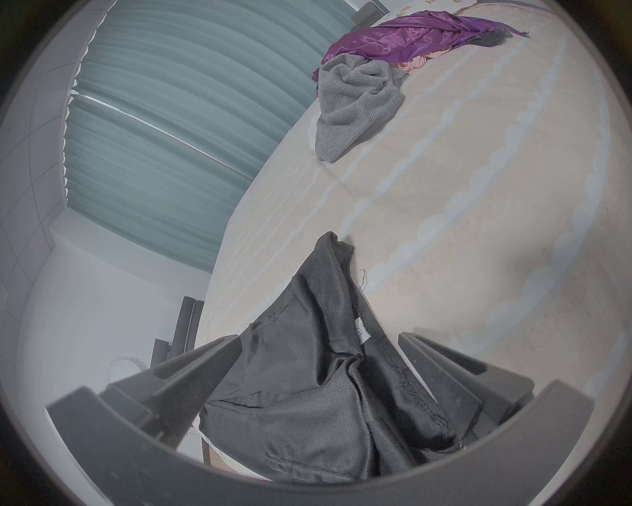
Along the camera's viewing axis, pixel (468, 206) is 4 in out.
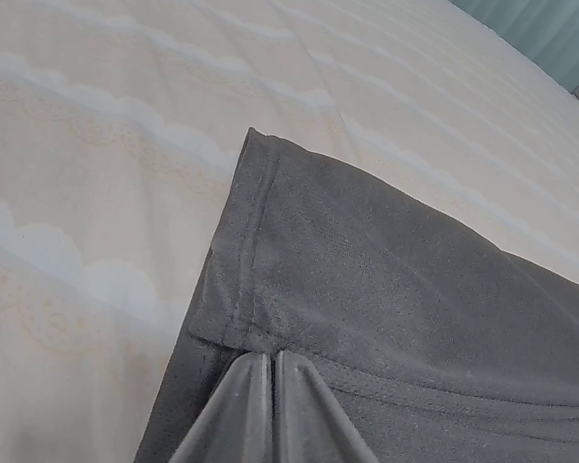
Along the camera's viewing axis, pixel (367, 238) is 6 in out.
